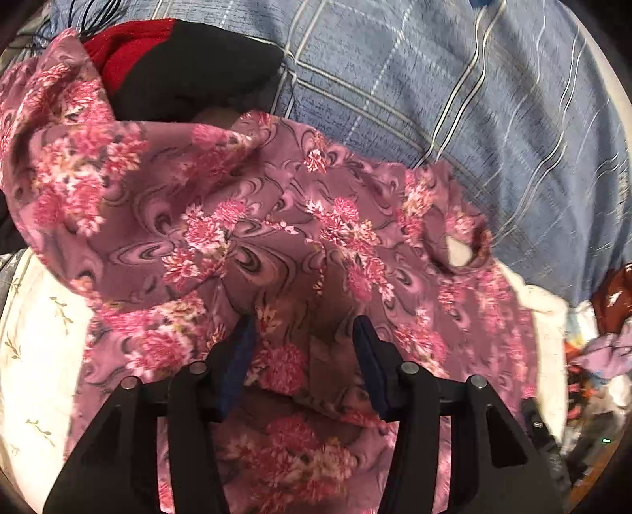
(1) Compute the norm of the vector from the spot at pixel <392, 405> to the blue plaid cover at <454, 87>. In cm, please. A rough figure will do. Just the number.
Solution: 23
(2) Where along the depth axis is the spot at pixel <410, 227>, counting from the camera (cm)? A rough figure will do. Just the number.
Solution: 18
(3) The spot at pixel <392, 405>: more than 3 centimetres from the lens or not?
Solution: yes
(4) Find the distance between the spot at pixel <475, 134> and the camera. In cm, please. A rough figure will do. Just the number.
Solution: 16
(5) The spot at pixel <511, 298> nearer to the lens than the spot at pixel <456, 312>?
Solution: no
